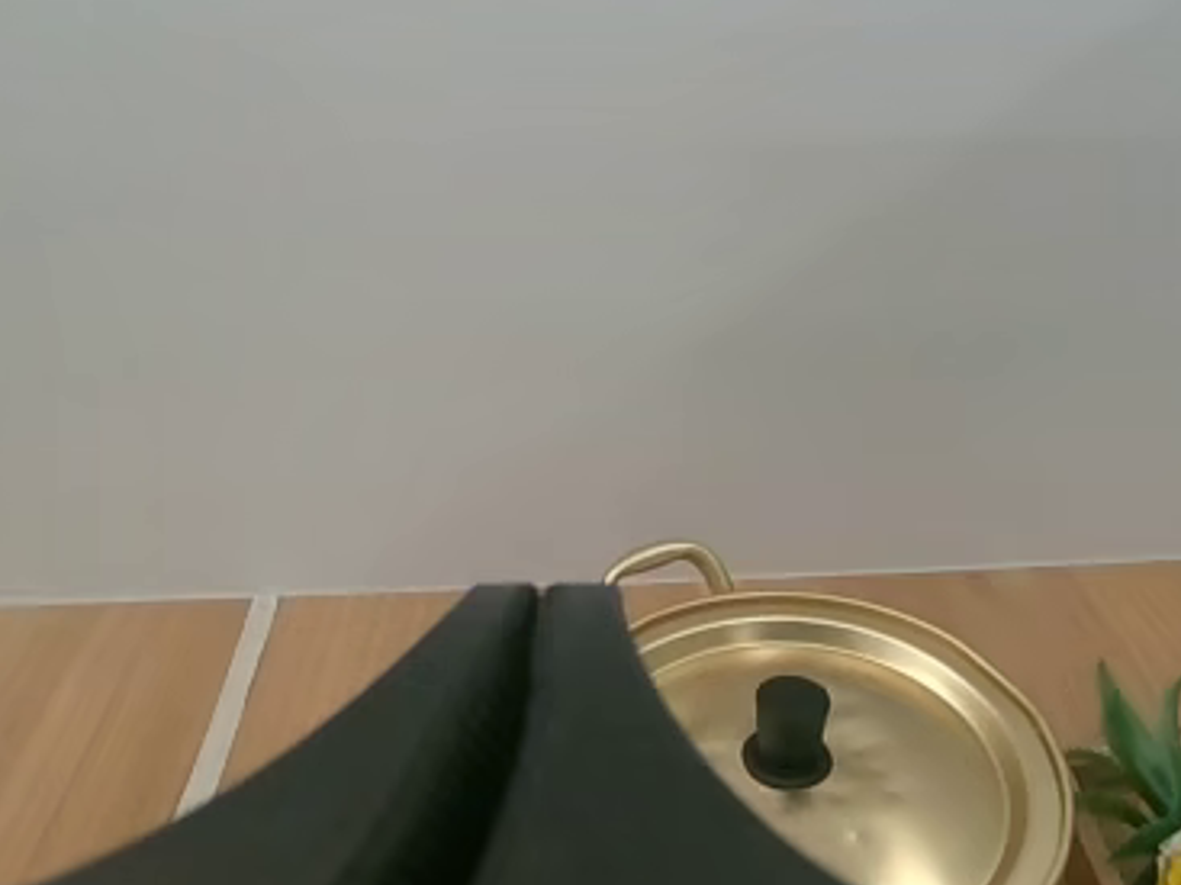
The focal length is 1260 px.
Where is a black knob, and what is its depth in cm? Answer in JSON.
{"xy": [790, 754], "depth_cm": 37.6}
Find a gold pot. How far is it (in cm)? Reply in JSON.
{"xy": [867, 732], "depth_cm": 40.0}
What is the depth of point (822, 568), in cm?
60.3
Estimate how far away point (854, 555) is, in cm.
60.2
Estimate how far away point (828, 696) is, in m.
0.38
